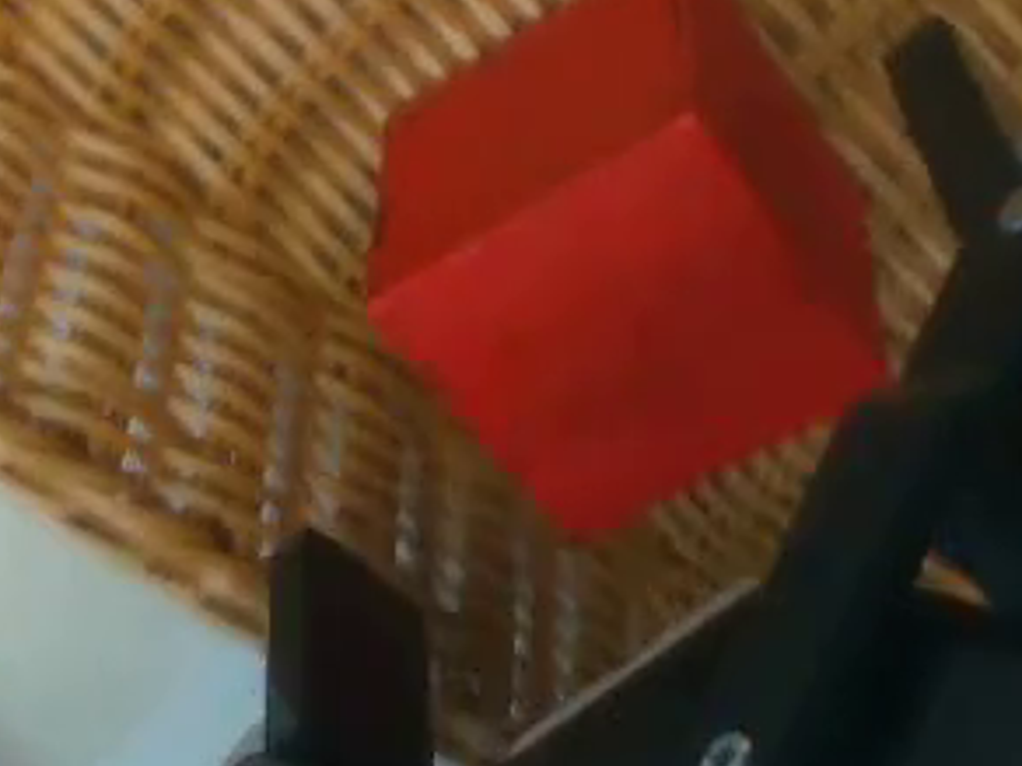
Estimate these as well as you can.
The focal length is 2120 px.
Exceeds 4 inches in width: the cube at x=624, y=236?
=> no
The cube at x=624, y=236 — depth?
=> 264 millimeters
